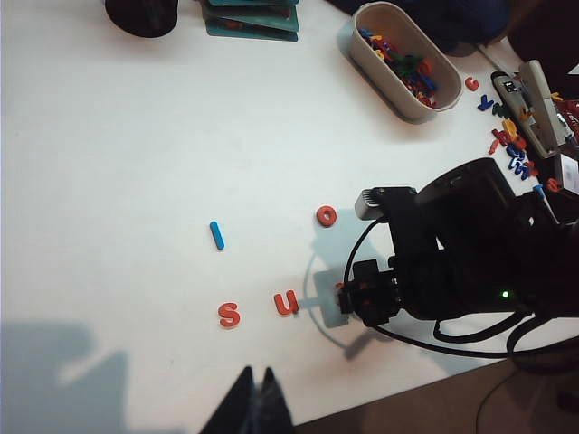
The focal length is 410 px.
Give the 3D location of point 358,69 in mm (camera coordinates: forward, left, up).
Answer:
(608, -91, 220)

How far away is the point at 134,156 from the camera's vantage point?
44.1 centimetres

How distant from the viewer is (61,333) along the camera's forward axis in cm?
36.1

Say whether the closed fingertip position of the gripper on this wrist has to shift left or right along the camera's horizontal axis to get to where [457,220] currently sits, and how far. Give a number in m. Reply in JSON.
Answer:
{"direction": "right", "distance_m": 0.118}

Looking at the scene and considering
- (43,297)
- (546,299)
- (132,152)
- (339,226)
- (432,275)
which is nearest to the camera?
(546,299)

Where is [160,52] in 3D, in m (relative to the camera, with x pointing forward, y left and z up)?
(0.500, 0.165, 0.200)

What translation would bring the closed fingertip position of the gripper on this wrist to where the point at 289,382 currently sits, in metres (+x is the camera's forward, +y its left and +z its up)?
(0.316, -0.001, -0.126)

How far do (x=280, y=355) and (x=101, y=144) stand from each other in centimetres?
28.9

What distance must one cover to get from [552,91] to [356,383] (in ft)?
2.171

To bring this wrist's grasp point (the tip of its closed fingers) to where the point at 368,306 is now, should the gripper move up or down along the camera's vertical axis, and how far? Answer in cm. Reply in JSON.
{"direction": "down", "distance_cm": 4.0}

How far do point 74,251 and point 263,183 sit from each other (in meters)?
0.208

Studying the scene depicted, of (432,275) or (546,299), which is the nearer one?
(546,299)

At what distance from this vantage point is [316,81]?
571mm

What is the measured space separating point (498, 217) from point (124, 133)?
376 mm

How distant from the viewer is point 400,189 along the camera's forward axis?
0.399 meters

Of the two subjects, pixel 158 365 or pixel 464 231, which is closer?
pixel 464 231

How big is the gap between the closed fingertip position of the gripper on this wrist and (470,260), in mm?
234

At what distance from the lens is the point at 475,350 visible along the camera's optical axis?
0.501 metres

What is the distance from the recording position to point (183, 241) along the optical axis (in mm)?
426

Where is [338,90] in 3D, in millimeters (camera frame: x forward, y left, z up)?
(580, -59, 180)

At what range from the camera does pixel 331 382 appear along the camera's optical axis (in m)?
0.425

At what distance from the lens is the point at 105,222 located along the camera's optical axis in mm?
407

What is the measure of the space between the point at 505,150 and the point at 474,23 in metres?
0.201

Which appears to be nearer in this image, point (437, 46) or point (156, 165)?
point (156, 165)

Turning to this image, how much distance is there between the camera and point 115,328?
37.6cm

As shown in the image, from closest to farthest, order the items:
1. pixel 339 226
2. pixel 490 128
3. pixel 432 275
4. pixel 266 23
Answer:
pixel 432 275
pixel 339 226
pixel 266 23
pixel 490 128

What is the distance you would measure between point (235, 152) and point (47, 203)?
200 mm
